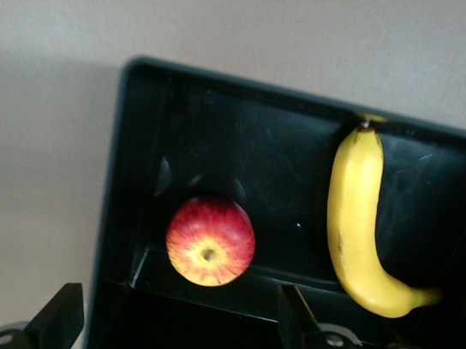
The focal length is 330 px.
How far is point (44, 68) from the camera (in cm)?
29.6
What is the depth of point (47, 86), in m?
0.300
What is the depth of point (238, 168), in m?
0.306
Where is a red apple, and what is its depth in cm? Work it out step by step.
Pixel: (211, 241)
Edges: (210, 196), (210, 286)
Apparent size = 286 − 196 = 90 px
Actual size ≈ 7.3 cm
Depth = focal length × actual size ÷ apparent size = 330 × 7.3 ÷ 90 = 26.8 cm
